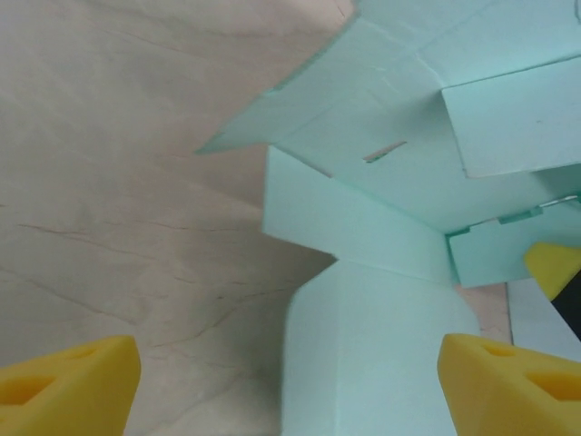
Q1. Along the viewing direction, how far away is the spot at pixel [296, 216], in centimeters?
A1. 14.3 cm

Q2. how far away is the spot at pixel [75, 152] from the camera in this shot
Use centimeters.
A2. 14.3 cm

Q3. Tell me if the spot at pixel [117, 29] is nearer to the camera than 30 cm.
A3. yes

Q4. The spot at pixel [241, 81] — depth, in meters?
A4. 0.196 m

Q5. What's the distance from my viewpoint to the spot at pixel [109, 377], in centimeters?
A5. 8.0 cm

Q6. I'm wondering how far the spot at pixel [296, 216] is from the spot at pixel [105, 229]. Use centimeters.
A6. 7.8 cm

